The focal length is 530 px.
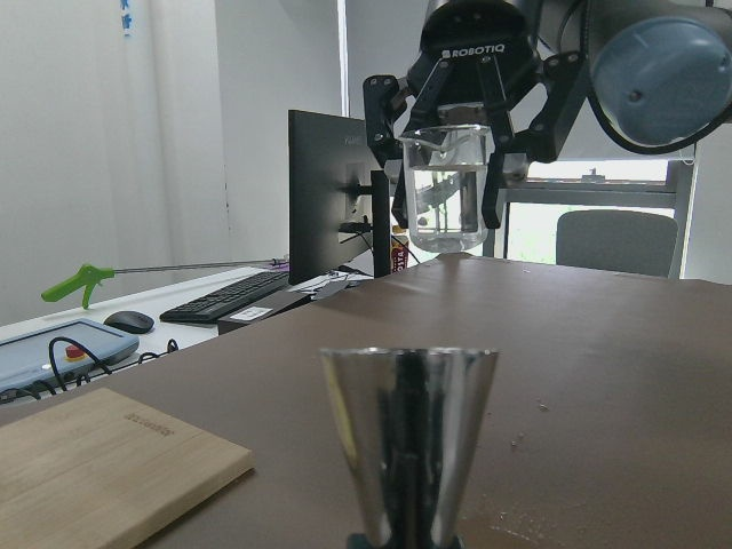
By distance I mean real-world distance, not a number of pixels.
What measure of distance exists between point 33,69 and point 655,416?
8.877ft

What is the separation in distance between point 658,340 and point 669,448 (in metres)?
0.328

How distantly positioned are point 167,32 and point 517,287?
2027mm

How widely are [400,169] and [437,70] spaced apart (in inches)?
2.68

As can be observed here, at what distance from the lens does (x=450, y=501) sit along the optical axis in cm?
11.3

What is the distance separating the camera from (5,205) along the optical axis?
2283 mm

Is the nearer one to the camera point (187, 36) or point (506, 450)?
point (506, 450)

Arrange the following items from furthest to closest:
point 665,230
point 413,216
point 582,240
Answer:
point 582,240, point 665,230, point 413,216

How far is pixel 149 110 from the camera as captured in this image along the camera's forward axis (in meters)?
2.482

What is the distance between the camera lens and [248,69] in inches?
97.61

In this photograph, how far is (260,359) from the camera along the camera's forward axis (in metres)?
0.777

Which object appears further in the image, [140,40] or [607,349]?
[140,40]

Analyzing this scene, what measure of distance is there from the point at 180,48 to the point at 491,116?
2.398 m

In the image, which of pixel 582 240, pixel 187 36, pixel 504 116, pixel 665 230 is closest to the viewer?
pixel 504 116

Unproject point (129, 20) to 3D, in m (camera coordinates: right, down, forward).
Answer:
(-1.036, -1.126, 2.319)

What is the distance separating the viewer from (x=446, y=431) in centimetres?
11.2

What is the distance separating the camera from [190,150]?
2.450m

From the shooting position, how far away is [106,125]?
2.603 meters

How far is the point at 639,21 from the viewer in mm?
328

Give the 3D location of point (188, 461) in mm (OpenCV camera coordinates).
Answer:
(-158, 163, 471)

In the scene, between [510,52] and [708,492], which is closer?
[510,52]

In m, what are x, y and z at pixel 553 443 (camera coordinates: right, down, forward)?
(0.186, 0.166, 0.532)

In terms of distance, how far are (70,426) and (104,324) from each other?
71.1 cm
